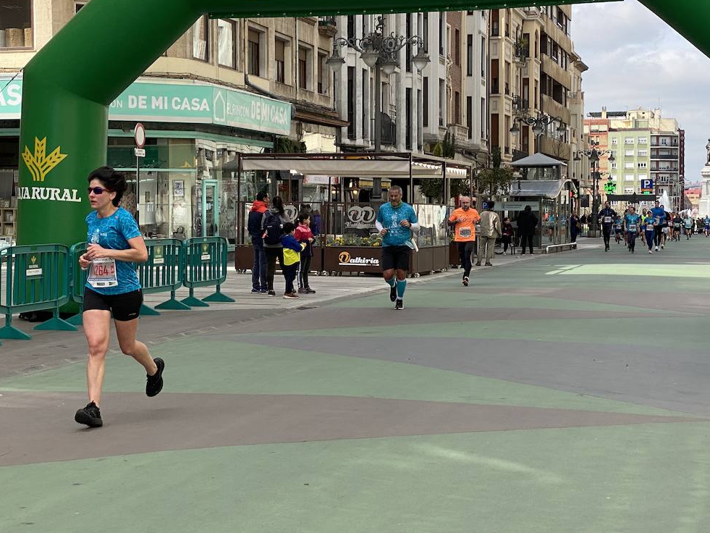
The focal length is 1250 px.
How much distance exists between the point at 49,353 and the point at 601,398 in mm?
5760

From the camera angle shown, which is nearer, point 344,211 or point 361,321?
point 361,321

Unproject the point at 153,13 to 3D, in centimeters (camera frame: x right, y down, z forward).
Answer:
(-247, -309, 1522)

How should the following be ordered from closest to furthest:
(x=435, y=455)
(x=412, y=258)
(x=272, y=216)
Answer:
(x=435, y=455)
(x=272, y=216)
(x=412, y=258)

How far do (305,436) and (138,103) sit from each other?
82.6ft

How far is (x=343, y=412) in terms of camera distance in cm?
881

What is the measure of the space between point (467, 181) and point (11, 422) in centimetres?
4364

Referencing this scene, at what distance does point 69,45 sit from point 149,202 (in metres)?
17.8

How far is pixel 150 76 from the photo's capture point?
32.3m

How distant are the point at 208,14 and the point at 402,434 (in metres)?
9.23

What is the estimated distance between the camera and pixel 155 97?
3218 cm

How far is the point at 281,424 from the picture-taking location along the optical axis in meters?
8.32

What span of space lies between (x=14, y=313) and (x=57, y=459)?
24.5ft

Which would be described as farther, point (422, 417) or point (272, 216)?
point (272, 216)

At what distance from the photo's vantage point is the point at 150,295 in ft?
62.8

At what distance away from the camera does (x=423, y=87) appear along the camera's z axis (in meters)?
59.3

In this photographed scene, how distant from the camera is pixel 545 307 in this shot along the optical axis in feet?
60.3

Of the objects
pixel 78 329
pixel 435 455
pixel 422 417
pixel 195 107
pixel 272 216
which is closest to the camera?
pixel 435 455

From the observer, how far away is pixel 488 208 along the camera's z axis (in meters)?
39.6

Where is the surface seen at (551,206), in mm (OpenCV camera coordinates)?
(7328, -2226, 46866)

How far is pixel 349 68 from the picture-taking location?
49.1 m

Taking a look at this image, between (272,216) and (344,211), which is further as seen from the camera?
(344,211)

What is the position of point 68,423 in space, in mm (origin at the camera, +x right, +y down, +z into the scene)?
(-1920, 1050, 8388)
